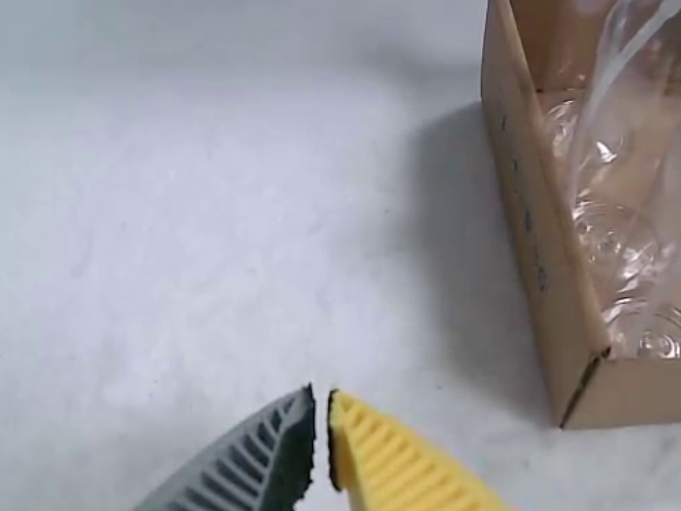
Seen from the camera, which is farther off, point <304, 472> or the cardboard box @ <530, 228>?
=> The cardboard box @ <530, 228>
